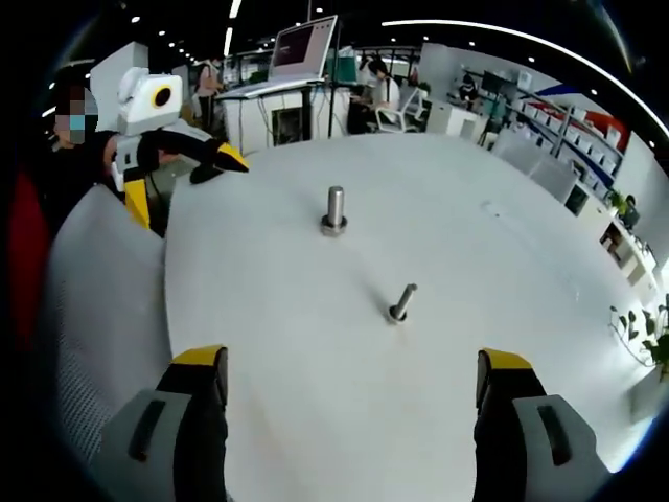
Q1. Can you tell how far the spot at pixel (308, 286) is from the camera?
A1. Close to 24.2 cm.

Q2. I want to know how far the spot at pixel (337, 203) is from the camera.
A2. Roughly 26.9 cm from the viewpoint.

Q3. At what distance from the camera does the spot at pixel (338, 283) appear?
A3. Depth: 24.7 cm.

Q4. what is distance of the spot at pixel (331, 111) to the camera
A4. Somewhere near 174.7 cm.

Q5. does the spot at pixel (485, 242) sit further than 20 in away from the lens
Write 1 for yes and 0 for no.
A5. 0

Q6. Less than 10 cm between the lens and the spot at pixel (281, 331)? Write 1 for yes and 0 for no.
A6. 0

